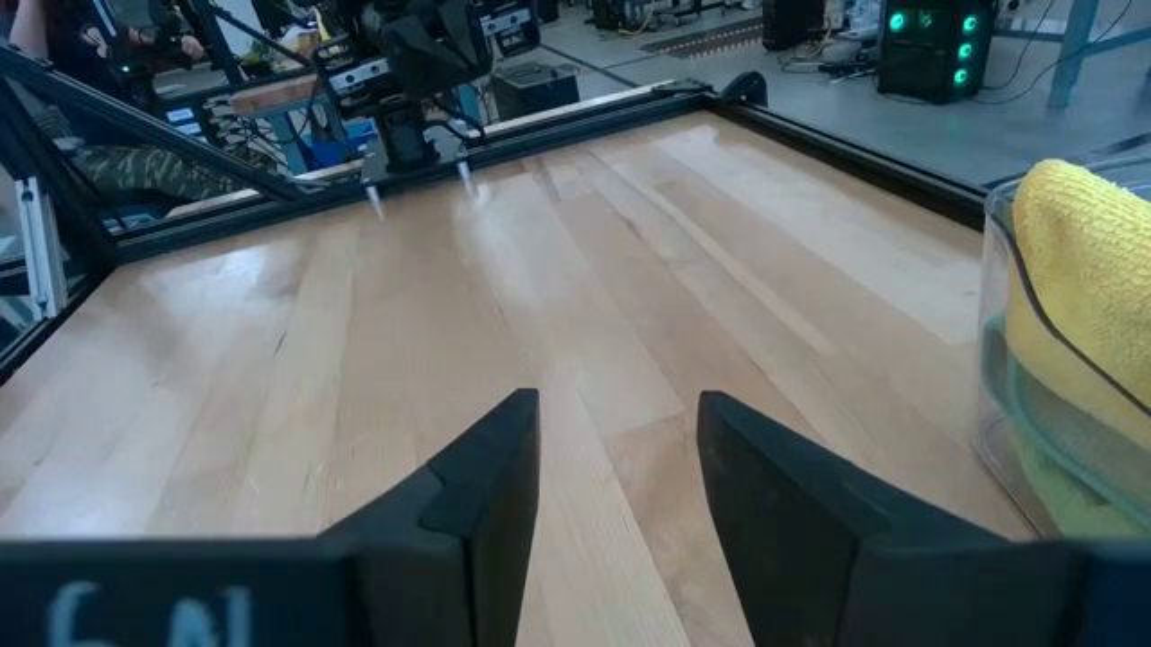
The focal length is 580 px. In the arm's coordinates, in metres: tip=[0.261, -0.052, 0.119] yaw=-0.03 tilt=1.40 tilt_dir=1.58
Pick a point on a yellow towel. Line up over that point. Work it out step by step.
Yellow towel: at (1081, 218)
Where the gripper would land: below the picture
Offset right in the picture ≈ 0.129 m
Offset up in the picture ≈ 0.067 m
Picture right, in the arm's axes = (cos(yaw), sin(yaw)) = (cos(-0.03), sin(-0.03)) = (1.000, -0.030)
Picture up, in the arm's axes = (-sin(yaw), cos(yaw)) = (0.030, 1.000)
Move = offset right · picture right + offset up · picture up = 0.129 · (1.000, -0.030) + 0.067 · (0.030, 1.000) = (0.131, 0.063) m
New position = tip + move = (0.261, -0.052) + (0.131, 0.063) = (0.392, 0.011) m
Length of the move = √(0.131² + 0.063²) = 0.145 m
Lined up before moving (within 0.02 m)? 0.145 ≥ 0.02, so no
